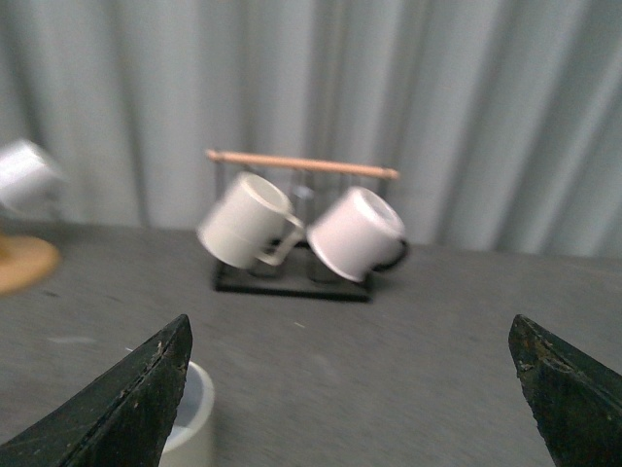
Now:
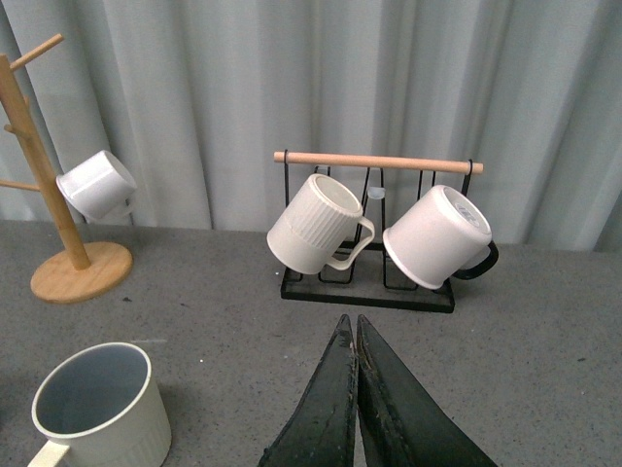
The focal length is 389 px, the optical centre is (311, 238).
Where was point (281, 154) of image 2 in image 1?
[212, 153]
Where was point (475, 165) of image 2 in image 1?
[390, 171]
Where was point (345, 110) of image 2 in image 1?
[277, 115]
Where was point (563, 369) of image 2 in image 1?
[460, 347]
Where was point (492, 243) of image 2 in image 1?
[406, 241]
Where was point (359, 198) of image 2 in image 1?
[288, 197]
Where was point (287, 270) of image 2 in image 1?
[219, 265]
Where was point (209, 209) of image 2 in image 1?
[141, 206]
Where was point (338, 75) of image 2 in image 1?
[271, 82]
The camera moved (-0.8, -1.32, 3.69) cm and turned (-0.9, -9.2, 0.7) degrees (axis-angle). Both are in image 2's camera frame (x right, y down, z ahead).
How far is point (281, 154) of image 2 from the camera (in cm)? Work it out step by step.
In image 1: (212, 153)
Lens distortion: small
Corrected for the turn = (212, 153) rotated by (0.9, 9.2, -0.7) degrees = (275, 150)
Shift in x = 275 - 281 = -6 px, too small to triangulate
Estimated depth ≈ 46.6 cm
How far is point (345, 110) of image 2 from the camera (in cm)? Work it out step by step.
In image 1: (277, 115)
Lens distortion: small
Corrected for the turn = (277, 115) rotated by (0.9, 9.2, -0.7) degrees = (338, 108)
Shift in x = 338 - 345 = -7 px, too small to triangulate
Estimated depth ≈ 54.7 cm
